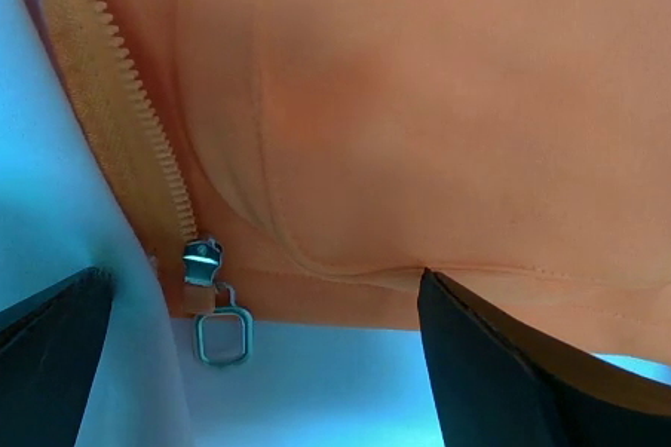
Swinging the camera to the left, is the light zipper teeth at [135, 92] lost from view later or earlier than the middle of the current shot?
later
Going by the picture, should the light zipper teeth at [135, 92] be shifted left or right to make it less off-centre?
right
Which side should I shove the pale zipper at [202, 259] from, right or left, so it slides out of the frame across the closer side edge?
right
